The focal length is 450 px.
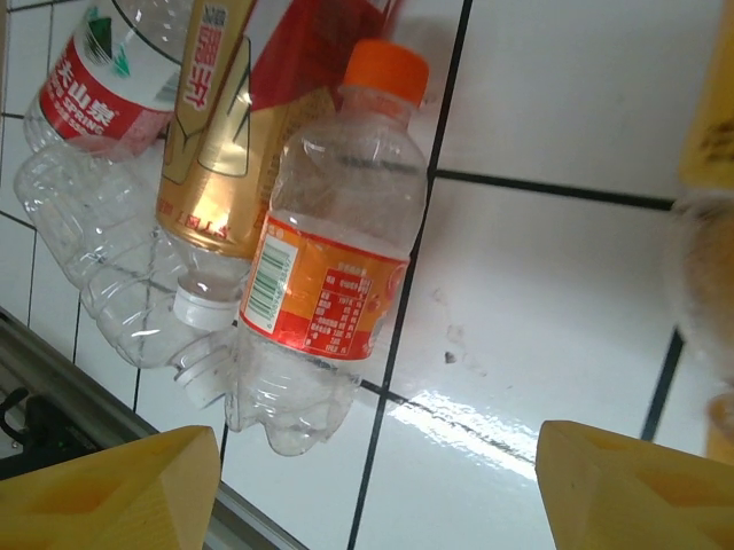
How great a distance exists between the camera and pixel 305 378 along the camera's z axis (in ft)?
0.546

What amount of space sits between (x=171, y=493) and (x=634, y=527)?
0.069 meters

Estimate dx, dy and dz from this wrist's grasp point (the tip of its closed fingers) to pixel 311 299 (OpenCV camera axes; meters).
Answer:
(-0.021, -0.028, 0.064)

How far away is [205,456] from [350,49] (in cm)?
16.0

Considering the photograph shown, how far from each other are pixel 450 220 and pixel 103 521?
0.157 metres

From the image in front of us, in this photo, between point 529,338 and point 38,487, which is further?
point 529,338

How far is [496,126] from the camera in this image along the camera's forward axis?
0.175 metres

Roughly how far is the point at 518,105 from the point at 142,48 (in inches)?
7.20

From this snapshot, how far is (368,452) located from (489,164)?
13.9 centimetres

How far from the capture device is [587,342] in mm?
158

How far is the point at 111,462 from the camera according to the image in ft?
0.238

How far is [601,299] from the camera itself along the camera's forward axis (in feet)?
0.510

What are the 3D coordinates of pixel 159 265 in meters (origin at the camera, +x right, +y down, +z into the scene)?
(-0.117, -0.008, 0.256)

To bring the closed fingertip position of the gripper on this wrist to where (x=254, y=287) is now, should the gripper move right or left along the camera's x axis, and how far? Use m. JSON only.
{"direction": "left", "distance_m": 0.043}

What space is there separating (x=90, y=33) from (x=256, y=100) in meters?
0.128

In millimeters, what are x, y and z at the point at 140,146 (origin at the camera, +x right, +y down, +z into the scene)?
(-142, -84, 282)

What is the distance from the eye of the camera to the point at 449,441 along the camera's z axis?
0.189m

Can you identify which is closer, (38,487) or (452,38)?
(38,487)

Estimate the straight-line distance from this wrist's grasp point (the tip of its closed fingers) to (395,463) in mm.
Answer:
122

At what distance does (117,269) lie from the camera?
9.40 inches

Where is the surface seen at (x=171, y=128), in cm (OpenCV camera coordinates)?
(-8.1, -6.3, 18.7)

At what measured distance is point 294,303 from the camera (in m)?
0.158

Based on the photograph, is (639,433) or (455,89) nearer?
(639,433)

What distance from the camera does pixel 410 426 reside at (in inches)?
7.86

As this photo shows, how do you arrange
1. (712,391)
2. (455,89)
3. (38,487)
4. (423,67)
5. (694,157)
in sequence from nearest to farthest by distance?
(38,487) → (694,157) → (712,391) → (423,67) → (455,89)

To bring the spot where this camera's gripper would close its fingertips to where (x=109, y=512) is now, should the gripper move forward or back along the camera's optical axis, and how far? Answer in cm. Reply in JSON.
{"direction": "back", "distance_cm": 3.4}

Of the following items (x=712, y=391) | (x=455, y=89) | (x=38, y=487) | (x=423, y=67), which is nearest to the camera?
(x=38, y=487)
